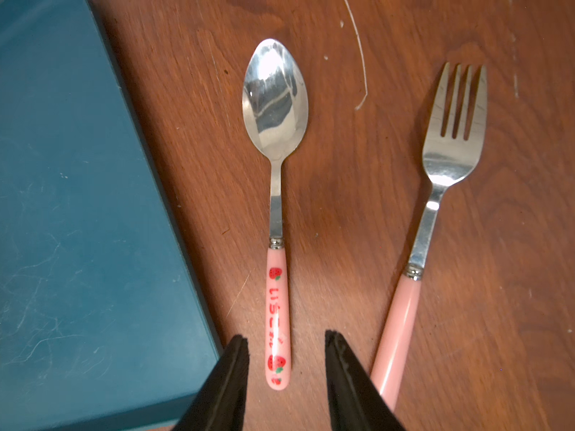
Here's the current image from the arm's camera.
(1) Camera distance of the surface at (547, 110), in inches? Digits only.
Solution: 4.3
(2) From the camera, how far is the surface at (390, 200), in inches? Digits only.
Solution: 5.0
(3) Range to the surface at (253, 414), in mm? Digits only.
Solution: 158
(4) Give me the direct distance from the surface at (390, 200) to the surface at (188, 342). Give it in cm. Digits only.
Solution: 14.8
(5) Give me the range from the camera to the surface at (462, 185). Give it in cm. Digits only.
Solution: 11.8
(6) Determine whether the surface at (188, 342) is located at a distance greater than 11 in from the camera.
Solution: No.
